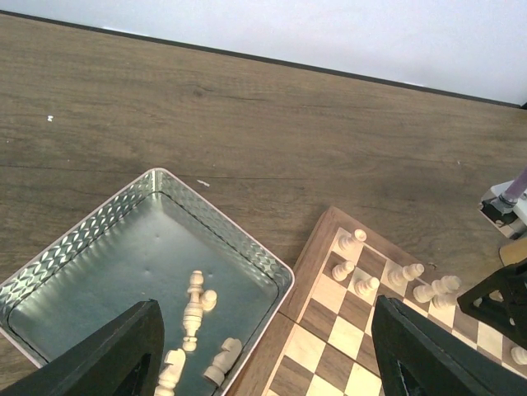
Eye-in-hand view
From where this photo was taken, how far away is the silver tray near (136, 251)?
about 30.7 cm

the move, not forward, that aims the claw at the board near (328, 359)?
5.4 cm to the right; 17.8 cm down

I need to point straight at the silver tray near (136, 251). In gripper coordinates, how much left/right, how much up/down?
12.6 cm to the left; 10.1 cm down

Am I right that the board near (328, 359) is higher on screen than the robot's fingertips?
no

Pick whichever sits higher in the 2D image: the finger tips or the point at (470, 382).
the finger tips

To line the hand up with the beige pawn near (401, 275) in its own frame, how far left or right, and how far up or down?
13.9 cm to the right; 13.9 cm down

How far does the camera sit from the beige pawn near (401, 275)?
about 33.3 cm

